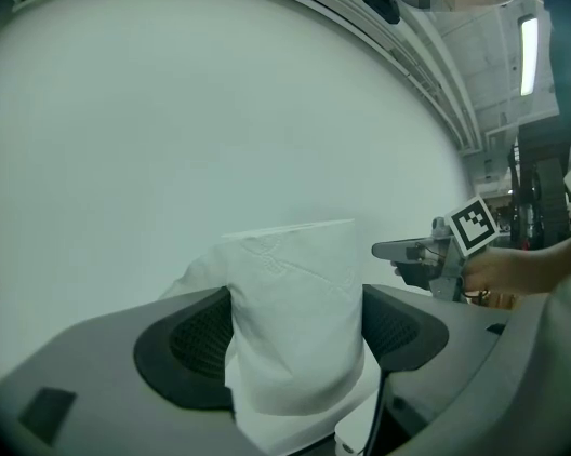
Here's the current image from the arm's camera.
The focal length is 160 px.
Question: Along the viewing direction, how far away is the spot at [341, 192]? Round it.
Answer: ~56 centimeters.

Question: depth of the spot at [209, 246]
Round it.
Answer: ~37 centimeters.

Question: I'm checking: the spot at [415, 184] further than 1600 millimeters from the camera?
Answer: No.

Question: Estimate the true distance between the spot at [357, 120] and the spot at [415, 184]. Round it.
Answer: ~61 centimeters.

